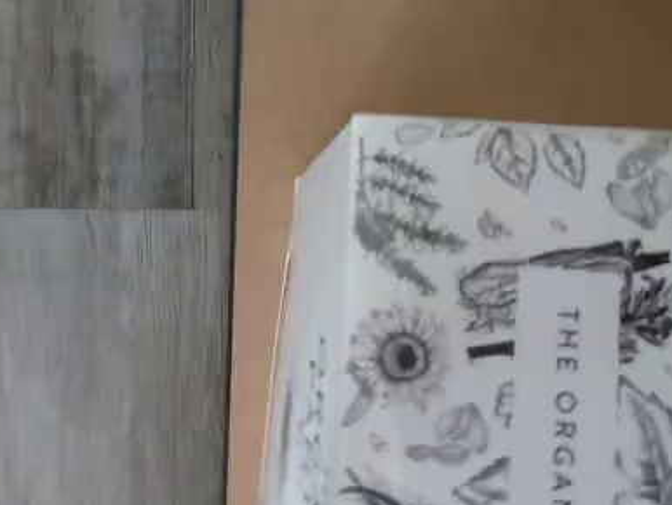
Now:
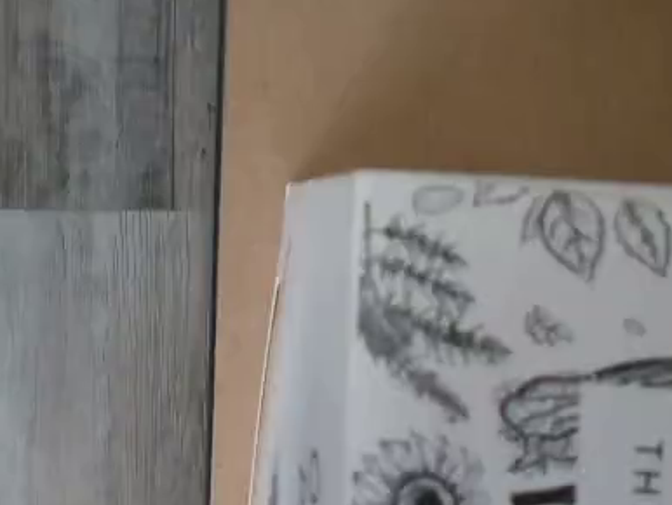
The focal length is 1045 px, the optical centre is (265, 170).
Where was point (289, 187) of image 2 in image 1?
[298, 178]
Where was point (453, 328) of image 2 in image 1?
[425, 227]
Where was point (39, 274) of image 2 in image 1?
[71, 267]
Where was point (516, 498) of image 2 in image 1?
[470, 350]
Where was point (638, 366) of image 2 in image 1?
[561, 254]
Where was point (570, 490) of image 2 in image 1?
[510, 344]
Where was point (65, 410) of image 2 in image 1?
[94, 390]
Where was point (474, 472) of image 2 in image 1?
[440, 332]
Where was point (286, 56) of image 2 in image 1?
[294, 66]
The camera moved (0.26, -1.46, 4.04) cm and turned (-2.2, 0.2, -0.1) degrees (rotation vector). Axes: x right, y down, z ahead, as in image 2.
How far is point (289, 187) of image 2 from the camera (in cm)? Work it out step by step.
In image 1: (298, 178)
Lens distortion: small
Without the rotation = (298, 178) rotated by (2.2, -0.2, 0.1) degrees = (294, 138)
Disparity in y = 138 − 187 = -49 px
Pixels from centre = 138 − 170 = -32 px
Depth = (focal length × move down − pixels from centre × move ahead) ÷ disparity = (1045 × (-1.46) − (-32) × 4.04) ÷ (-49) = (-1525.7 − (-129.28)) ÷ (-49) = -1396.42 ÷ (-49) = 28.5 cm
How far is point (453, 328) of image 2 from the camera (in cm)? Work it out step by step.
In image 1: (425, 227)
Lens distortion: small
Without the rotation = (425, 227) rotated by (2.2, -0.2, 0.1) degrees = (421, 187)
Disparity in y = 187 − 328 = -141 px
Pixels from centre = 187 − 170 = 17 px
Depth = (focal length × move down − pixels from centre × move ahead) ÷ disparity = (1045 × (-1.46) − 17 × 4.04) ÷ (-141) = (-1525.7 − 68.68) ÷ (-141) = -1594.38 ÷ (-141) = 11.3 cm
